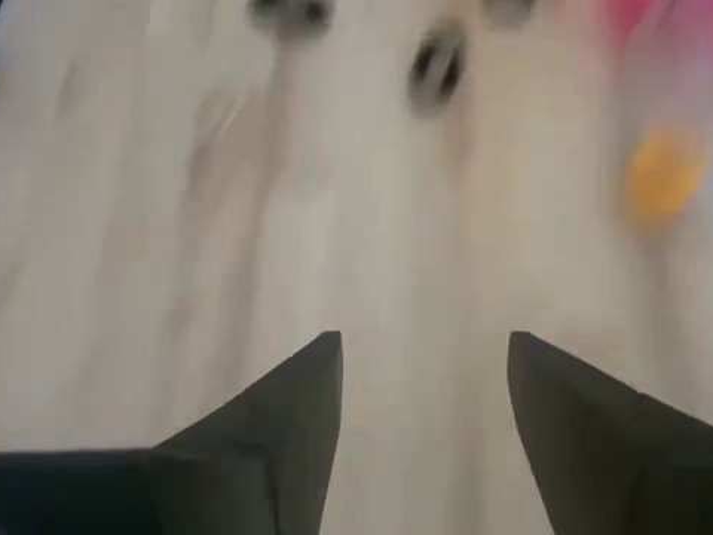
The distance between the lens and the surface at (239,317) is 11.7 inches.
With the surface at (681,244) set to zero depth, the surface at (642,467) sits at -10.1 inches.
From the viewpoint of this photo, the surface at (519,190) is 12.8 inches away.
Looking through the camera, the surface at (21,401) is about 11.1 inches away.
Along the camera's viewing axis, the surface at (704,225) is 12.5 inches out.
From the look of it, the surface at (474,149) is 13.1 inches from the camera.
